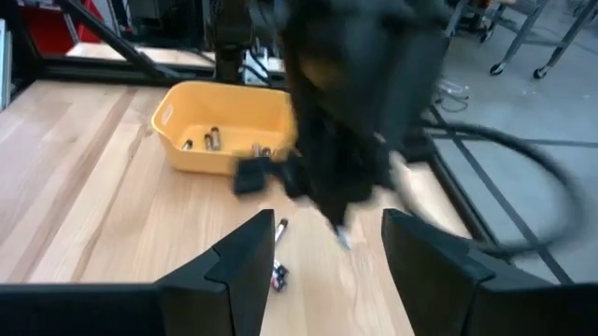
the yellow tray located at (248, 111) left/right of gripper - Left.
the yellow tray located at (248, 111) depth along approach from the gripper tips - 17 in.
